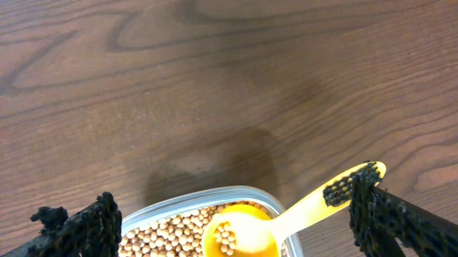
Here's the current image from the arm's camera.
is the yellow scoop seen at (261, 232) more right than the gripper fingers
Yes or no?
=> Yes.
Along the tool's pointing axis, how far past the tip is the yellow scoop seen at (261, 232), in inches?
=> 2.3 in.
Please estimate how far the container seen at (215, 196) lies ahead of the gripper tips along its pointing axis. Give it in inches.
=> 2.9 in.
Vertically, in the gripper's view, how far is the yellow scoop seen at (261, 232) from the jaws' center line, in inches?
=> Down by 3.0 in.
